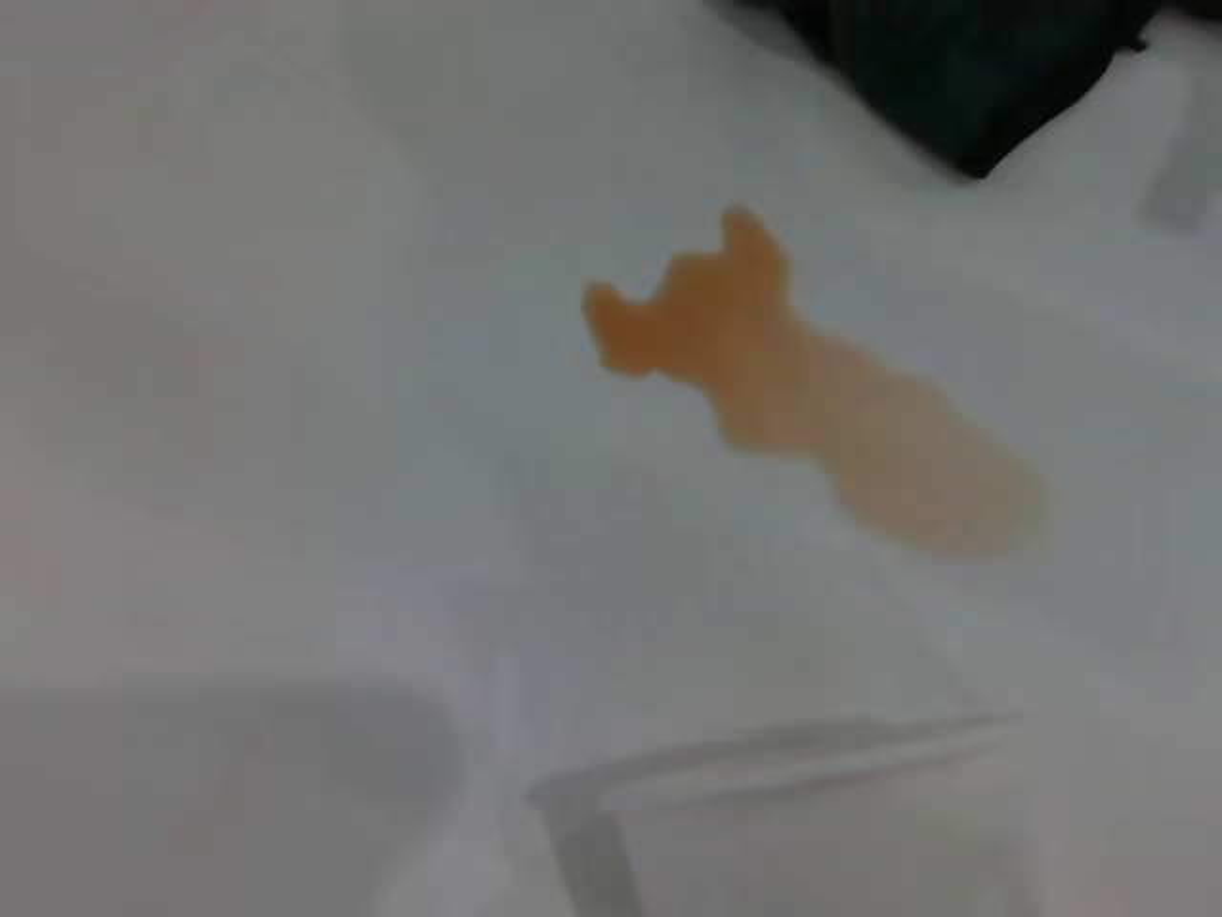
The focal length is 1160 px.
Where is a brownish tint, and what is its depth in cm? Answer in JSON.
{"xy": [913, 469], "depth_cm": 28.0}
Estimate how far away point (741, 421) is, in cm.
27.7
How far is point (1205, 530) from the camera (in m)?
0.286
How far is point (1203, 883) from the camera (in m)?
0.254
